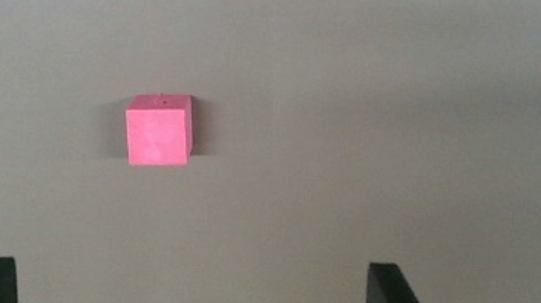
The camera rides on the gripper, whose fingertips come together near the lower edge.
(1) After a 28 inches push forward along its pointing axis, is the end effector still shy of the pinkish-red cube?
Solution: No
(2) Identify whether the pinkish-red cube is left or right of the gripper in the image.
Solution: Left
